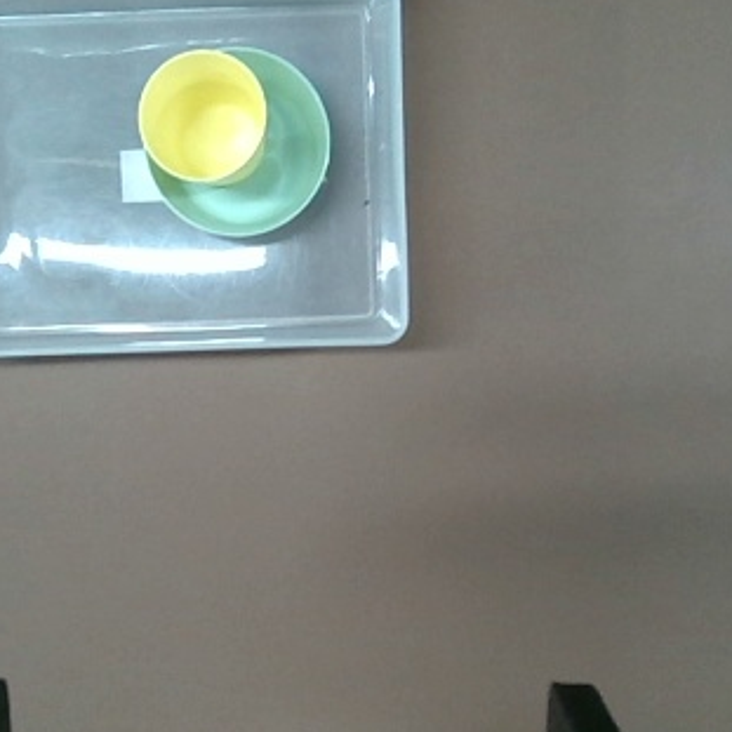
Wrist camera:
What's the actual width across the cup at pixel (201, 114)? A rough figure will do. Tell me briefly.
The cup at pixel (201, 114) is approximately 7 centimeters in width.

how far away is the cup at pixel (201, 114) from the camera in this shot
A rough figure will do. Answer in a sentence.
In camera coordinates, the cup at pixel (201, 114) has a depth of 55 centimeters.

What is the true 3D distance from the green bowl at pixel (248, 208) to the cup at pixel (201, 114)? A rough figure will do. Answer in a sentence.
The estimated distance from the cup at pixel (201, 114) to the green bowl at pixel (248, 208) is 7 centimeters.

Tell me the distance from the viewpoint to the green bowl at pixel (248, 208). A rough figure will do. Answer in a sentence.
The green bowl at pixel (248, 208) is at a depth of 58 centimeters.

